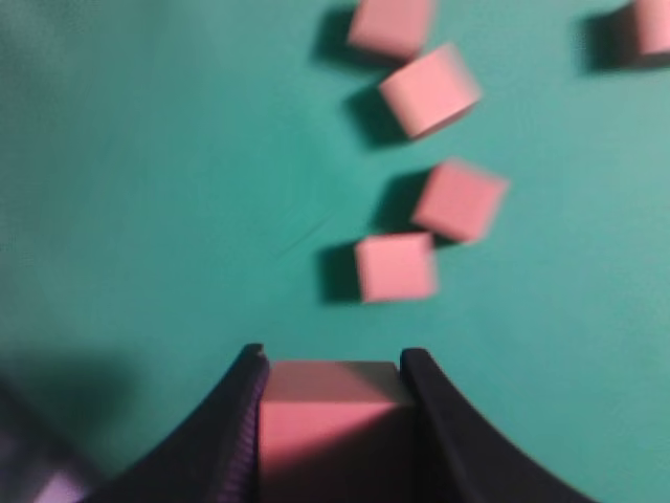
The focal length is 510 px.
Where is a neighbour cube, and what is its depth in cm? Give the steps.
Location: (396, 269)
Endpoints: (358, 270), (432, 264)
Size in the image = √((432 − 358)² + (270 − 264)²) = 74 px
Real size ≈ 3.4 cm
Distance = focal length × real size / size in the image = 510 × 3.4 / 74 = 23.4 cm
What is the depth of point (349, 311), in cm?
26.8
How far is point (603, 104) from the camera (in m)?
0.251
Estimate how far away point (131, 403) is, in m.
0.286
